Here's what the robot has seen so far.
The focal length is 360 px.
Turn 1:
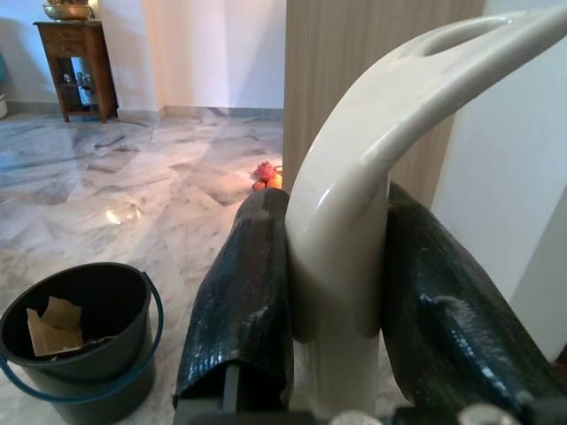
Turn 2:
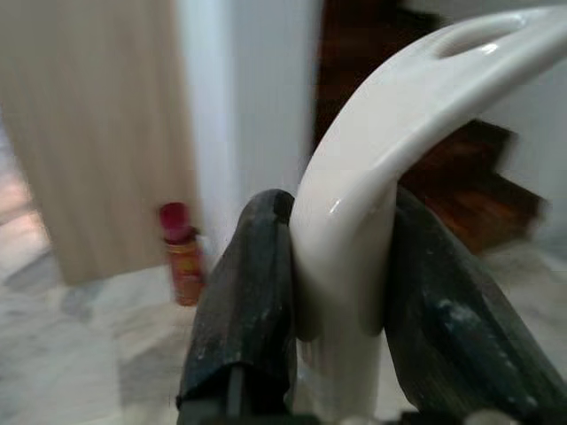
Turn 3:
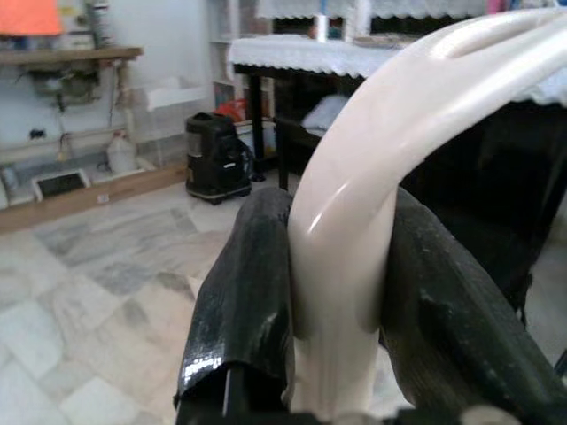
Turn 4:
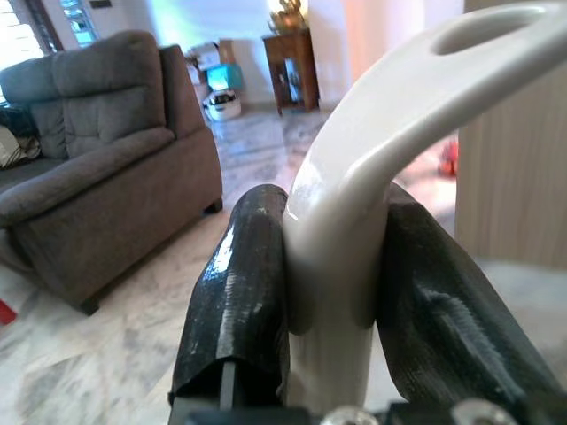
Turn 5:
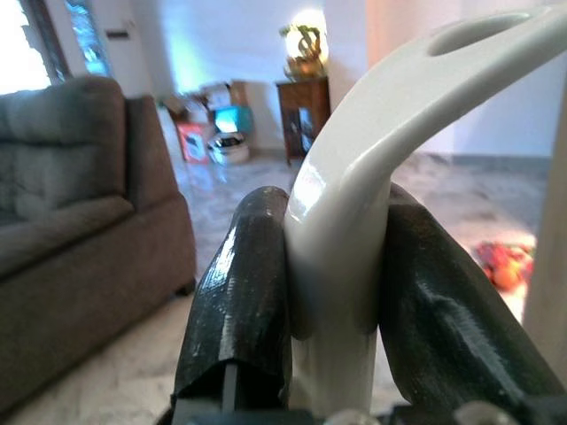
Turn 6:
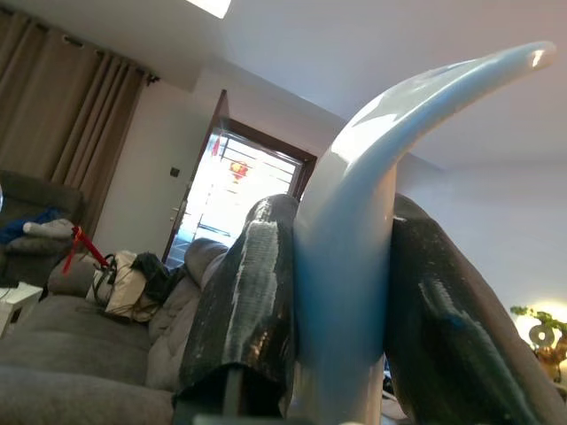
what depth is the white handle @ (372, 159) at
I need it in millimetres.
I'd say 63 mm.
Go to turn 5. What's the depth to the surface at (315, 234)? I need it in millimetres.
Close to 64 mm.
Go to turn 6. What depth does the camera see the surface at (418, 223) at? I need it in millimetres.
Looks like 71 mm.
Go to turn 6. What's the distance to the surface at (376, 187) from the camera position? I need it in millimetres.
Close to 64 mm.
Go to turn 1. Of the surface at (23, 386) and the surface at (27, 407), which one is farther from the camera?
I think the surface at (27, 407).
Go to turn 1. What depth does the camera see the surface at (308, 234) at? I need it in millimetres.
Approximately 64 mm.
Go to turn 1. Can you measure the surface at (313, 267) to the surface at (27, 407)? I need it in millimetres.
I'd say 1113 mm.
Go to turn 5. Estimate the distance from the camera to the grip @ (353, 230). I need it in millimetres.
Roughly 62 mm from the viewpoint.
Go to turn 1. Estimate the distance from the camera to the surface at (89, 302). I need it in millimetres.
Somewhere near 911 mm.
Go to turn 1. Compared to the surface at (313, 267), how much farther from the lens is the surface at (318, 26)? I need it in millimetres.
Around 795 mm deeper.
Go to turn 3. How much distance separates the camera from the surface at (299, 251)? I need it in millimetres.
It's 67 mm away.
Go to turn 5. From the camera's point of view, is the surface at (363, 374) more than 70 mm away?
Yep
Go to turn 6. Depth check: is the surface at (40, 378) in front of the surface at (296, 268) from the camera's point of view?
Nope
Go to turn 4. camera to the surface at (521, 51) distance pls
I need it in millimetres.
78 mm or so.
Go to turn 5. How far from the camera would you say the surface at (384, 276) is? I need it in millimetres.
70 mm, roughly.
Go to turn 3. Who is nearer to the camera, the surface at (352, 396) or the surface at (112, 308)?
the surface at (352, 396)
